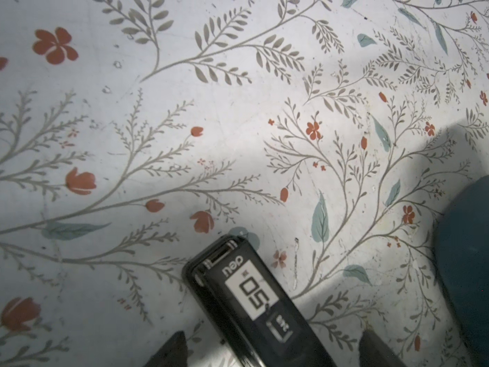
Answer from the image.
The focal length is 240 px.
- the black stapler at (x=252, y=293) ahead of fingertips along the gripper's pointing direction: 1.6 cm
